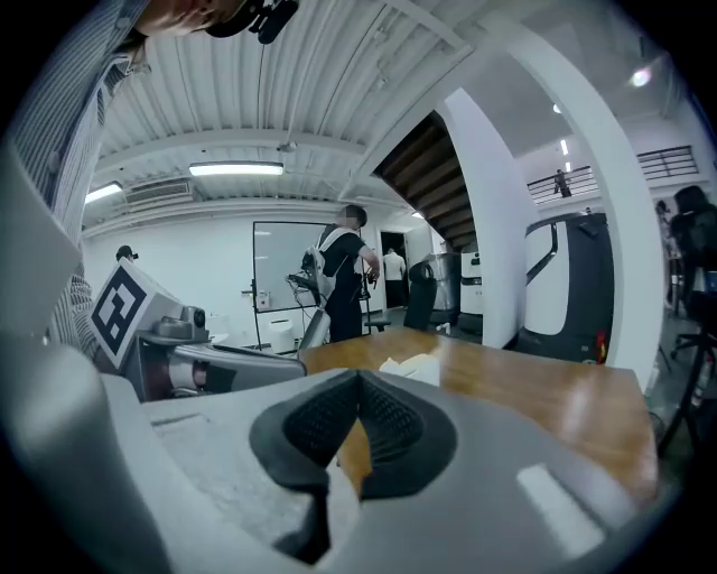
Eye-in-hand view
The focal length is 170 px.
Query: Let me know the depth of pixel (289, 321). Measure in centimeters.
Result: The camera is 282 cm from pixel (289, 321).
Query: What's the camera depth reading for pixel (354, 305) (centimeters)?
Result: Around 127 cm.
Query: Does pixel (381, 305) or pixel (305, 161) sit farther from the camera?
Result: Pixel (381, 305).
